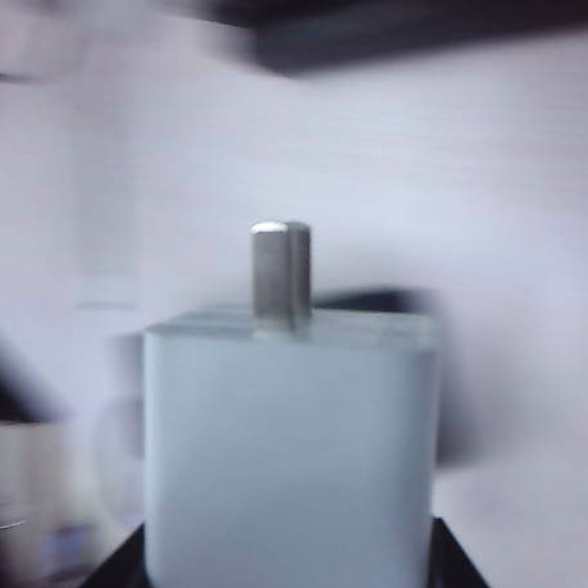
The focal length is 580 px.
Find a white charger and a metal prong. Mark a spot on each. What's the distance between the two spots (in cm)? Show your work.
White charger: pixel (287, 449), depth ≈ 8.2 cm
Metal prong: pixel (279, 268), depth ≈ 8.9 cm
Gap across the image ≈ 2.6 cm
Depth gap = 8.9 - 8.2 = 0.7 cm
Straight-line distance = √(gap across the image² + depth gap²) = √(2.6² + 0.7²) = 2.7 cm
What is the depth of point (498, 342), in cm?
21.9
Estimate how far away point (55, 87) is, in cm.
51.9
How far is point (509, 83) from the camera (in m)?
0.20
